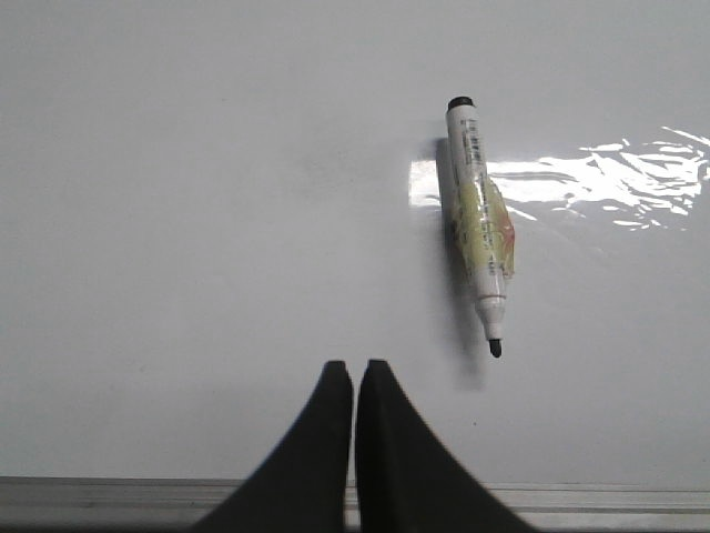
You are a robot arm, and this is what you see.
Estimate depth: the whiteboard at 199,200. Answer in centimeters. Answer: 28.4
Along the viewing direction, how far away is the marker at 480,220, in centimeters? Answer: 25.3
Please estimate how far the whiteboard at 199,200 lies from the marker at 480,220. Answer in centimeters. Answer: 14.3
Ranking point 326,134 and point 651,471 by distance from the camera, which comes out farther? Answer: point 326,134
How far is point 64,381 from where the picture was taken, in centimeters? Answer: 25.0
